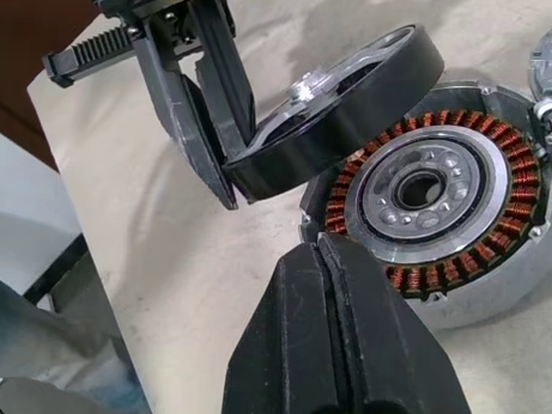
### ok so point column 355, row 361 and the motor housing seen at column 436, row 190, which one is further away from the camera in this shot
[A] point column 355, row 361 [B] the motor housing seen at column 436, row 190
B

